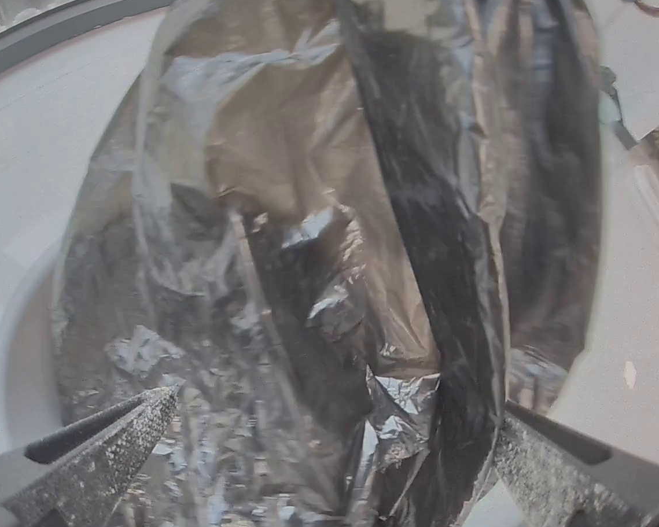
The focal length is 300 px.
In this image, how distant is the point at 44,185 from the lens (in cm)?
33.5

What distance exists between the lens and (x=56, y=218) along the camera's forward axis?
33.0 cm

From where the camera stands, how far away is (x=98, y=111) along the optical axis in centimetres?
40.5

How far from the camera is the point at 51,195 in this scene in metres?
0.336

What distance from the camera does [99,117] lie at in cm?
40.2

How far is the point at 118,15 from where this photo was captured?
0.471 m
